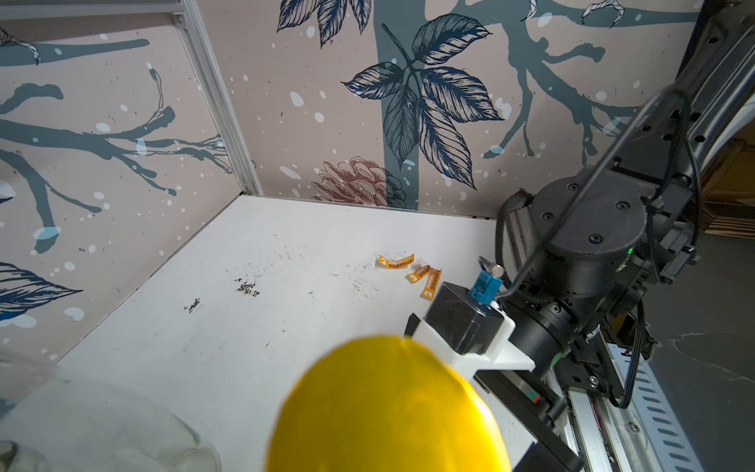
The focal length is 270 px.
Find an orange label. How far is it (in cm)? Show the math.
Location: (391, 264)
Opposite edges: (379, 262), (414, 260)
Size in the image = sqrt((414 - 379)**2 + (262 - 260)**2) = 35 px
Physical size ~ 6.8 cm
Depth = focal length * physical size / size in the image = 270 * 6.8 / 35 = 52.5 cm
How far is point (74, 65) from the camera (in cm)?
42.6
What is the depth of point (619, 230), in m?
0.15
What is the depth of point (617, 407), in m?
0.32
